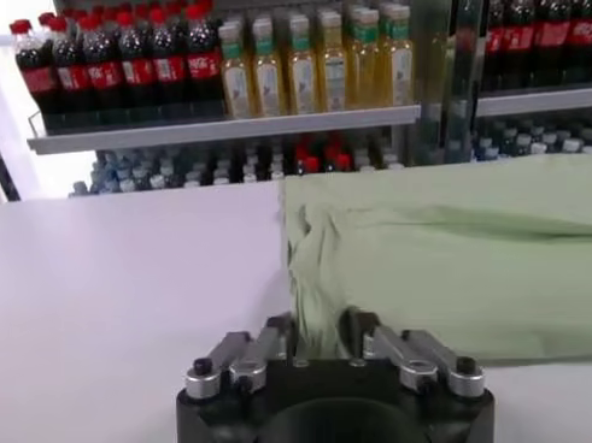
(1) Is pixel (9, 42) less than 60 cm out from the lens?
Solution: No
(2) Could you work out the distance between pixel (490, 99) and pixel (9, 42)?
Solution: 157.2 cm
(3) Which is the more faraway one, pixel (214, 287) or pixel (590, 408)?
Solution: Pixel (214, 287)
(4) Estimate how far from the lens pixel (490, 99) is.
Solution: 89.8 cm
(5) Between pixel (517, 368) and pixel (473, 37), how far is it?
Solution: 72.1 cm
